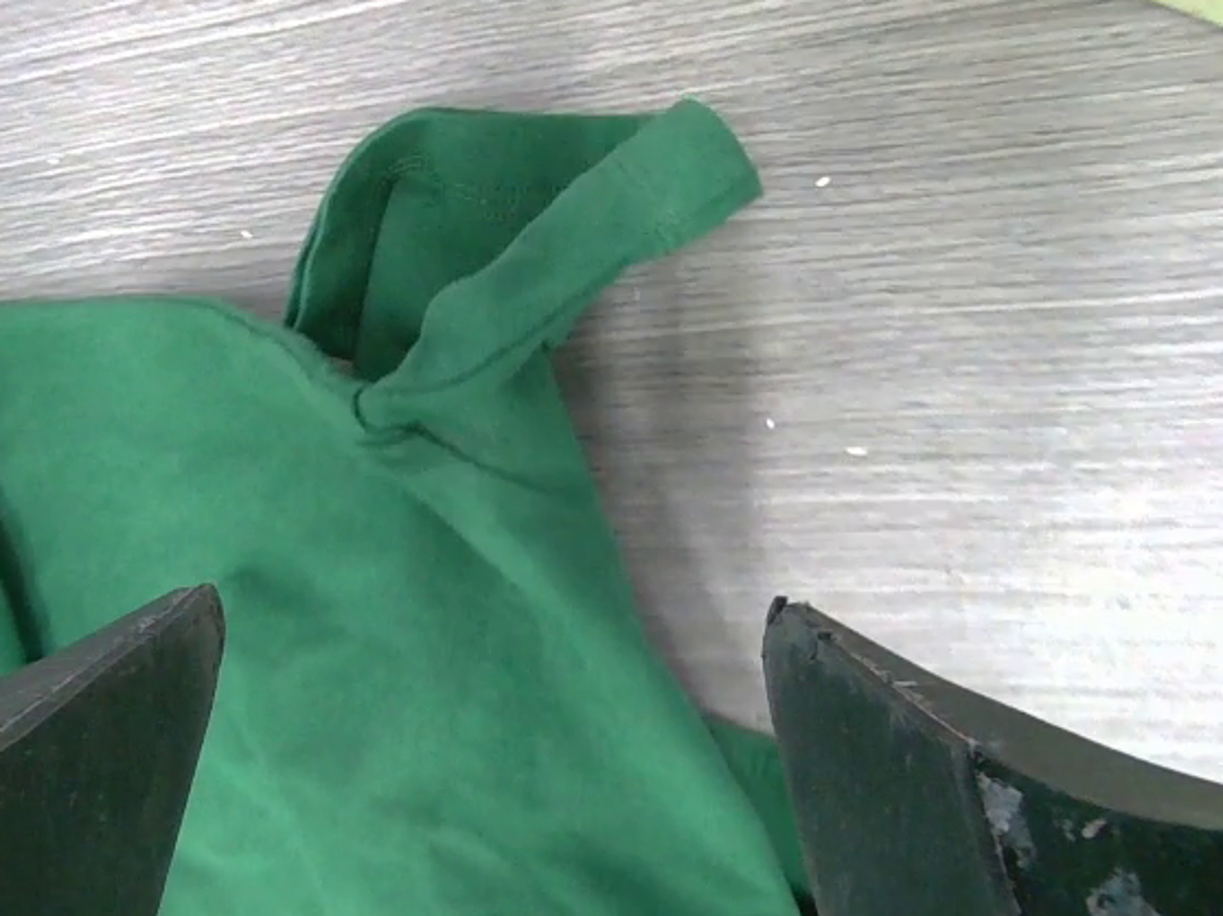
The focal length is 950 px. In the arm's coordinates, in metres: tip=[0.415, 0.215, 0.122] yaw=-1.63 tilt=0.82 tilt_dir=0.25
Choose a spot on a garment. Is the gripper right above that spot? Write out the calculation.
Garment: pixel (483, 864)
Where the gripper would land: (596, 553)
Error right in the image ≈ -0.027 m
Error up in the image ≈ -0.081 m
Image right, in the arm's axes = (cos(yaw), sin(yaw)) = (cos(-1.63), sin(-1.63)) = (-0.059, -0.998)
Image up, in the arm's axes = (-sin(yaw), cos(yaw)) = (0.998, -0.059)
Move = error right × image right + error up × image up = -0.027 × (-0.059, -0.998) + (-0.081) × (0.998, -0.059) = (-0.079, 0.032) m
Target = tip + move = (0.415, 0.215) + (-0.079, 0.032) = (0.336, 0.247) m
Length of the move = √((-0.079)² + 0.032²) = 0.085 m
Lined up (within 0.02 m)? 0.085 ≥ 0.02, so no
